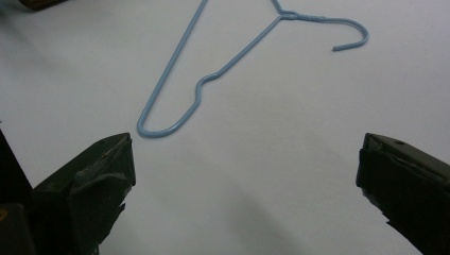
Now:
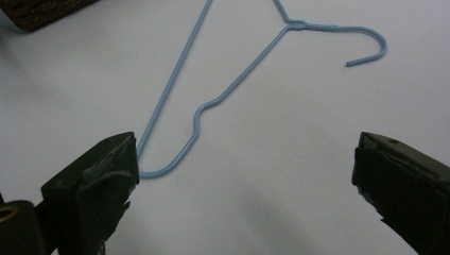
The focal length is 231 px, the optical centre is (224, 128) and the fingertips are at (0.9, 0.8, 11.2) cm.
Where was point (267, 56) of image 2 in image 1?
[262, 40]
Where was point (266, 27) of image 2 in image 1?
[261, 16]
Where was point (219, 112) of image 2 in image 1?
[219, 84]
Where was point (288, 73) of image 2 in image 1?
[280, 55]
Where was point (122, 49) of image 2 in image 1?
[127, 29]
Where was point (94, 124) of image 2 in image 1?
[101, 92]
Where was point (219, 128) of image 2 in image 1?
[218, 97]
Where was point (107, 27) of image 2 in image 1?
[112, 9]
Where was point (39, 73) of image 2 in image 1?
[46, 47]
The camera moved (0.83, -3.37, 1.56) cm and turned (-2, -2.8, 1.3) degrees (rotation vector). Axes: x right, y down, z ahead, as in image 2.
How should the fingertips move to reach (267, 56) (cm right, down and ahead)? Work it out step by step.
Match in image 1: (262, 40)
Lens distortion: small
With the camera's turn undone = (262, 40) rotated by (2, 2.8, -1.3) degrees = (272, 29)
Shift in y = 29 - 56 = -27 px
Pixels from centre = 29 - 128 = -99 px
Depth = (focal length · move down - pixels from centre · move ahead) / shift = (231 · (-3.37) - (-99) · 1.56) / (-27) = (-778.47 - (-154.44)) / (-27) = -624.03 / (-27) = 23.1 cm
Right of the camera = (x - centre x) · depth / focal length = (267 - 224) · 23.1 / 231 = 4.3 cm
Down from the camera = (y - centre y) · depth / focal length = (56 - 128) · 23.1 / 231 = -7.2 cm
From the fingertips = (right, down, depth) - fingertips = (4.3, -7.2, 23.1) - (0.9, 0.8, 11.2) = (3.4, -8.0, 11.9) cm
Between the fingers? no
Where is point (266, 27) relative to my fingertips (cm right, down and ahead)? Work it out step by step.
Match in image 1: (261, 16)
Lens distortion: small
With the camera's turn undone = (261, 16) rotated by (2, 2.8, -1.3) degrees = (271, 4)
Shift in y = 4 - 27 = -23 px
Pixels from centre = 4 - 128 = -124 px
Depth = (focal length · move down - pixels from centre · move ahead) / shift = (231 · (-3.37) - (-124) · 1.56) / (-23) = (-778.47 - (-193.44)) / (-23) = -585.03 / (-23) = 25.4 cm
Right of the camera = (x - centre x) · depth / focal length = (266 - 224) · 25.4 / 231 = 4.6 cm
Down from the camera = (y - centre y) · depth / focal length = (27 - 128) · 25.4 / 231 = -11.1 cm
From the fingertips = (right, down, depth) - fingertips = (4.6, -11.1, 25.4) - (0.9, 0.8, 11.2) = (3.7, -11.9, 14.2) cm
Between the fingers? no
